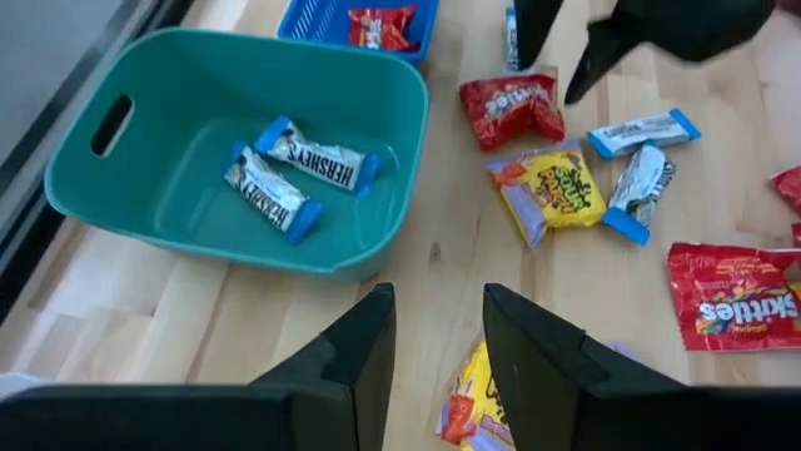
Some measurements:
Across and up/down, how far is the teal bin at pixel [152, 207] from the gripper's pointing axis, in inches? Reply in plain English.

The in-plane displacement from the gripper axis to the teal bin at pixel [152, 207] amounts to 7.6 inches to the left and 1.1 inches down.

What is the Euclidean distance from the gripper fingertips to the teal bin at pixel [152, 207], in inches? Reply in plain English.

The teal bin at pixel [152, 207] is located 10.5 inches from the end effector's fingertips.

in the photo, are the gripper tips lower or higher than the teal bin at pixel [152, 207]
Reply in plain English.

The gripper tips are lower in the photo.

